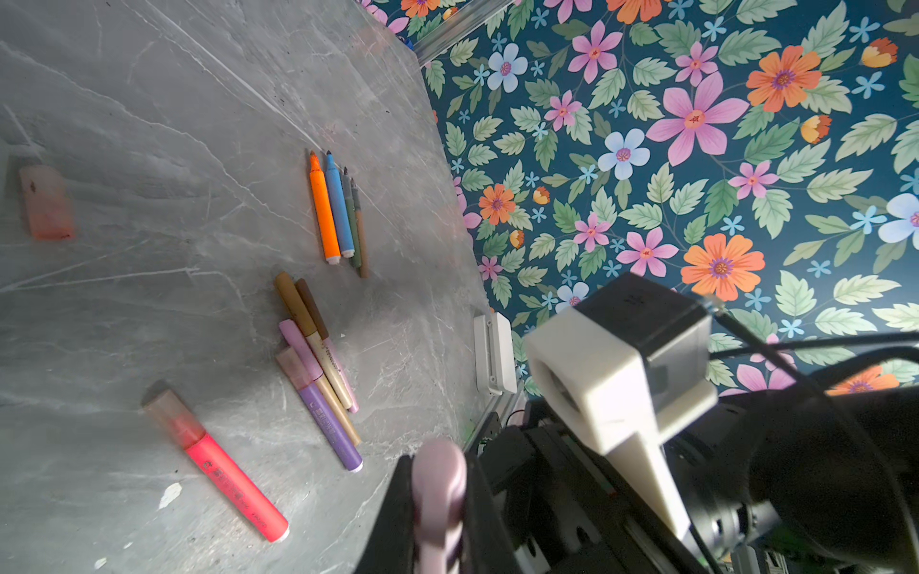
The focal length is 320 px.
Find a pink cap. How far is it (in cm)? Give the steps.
Pixel: (440, 486)
Edge pixels: (415, 505), (463, 505)
Size in pixels = 463 - 415 = 48 px
Physical size ≈ 1.1 cm
Distance from the camera = focal length × physical size / size in pixels = 320 × 1.1 / 48 = 7.3 cm
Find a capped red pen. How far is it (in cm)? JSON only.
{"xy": [234, 481], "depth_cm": 21.9}
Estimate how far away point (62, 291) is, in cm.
18.1
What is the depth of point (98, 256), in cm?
19.7
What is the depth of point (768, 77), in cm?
52.7
